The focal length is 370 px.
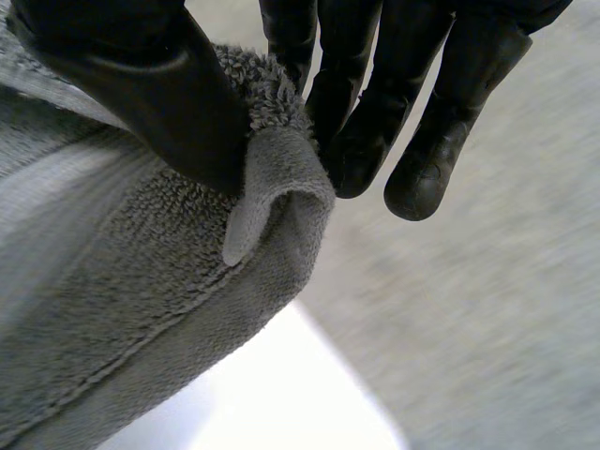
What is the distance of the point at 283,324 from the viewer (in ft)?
1.89

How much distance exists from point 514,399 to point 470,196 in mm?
306

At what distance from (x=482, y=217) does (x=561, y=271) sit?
0.411 feet

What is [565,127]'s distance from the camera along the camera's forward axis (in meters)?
0.48

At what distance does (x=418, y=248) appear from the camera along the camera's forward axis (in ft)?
1.82

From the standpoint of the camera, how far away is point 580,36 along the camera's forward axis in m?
0.47

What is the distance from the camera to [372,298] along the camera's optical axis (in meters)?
0.59

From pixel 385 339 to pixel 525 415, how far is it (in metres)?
0.22

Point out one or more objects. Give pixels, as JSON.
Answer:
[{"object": "towel", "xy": [142, 310]}]

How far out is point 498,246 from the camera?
52.1 centimetres

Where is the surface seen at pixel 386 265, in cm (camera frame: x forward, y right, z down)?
(57.4, 14.0, 6.8)

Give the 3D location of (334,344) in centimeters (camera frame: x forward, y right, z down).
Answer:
(61.5, 6.3, 20.4)

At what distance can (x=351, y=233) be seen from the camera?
1.924ft

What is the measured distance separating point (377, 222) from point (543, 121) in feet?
0.85

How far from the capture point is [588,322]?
49.9cm
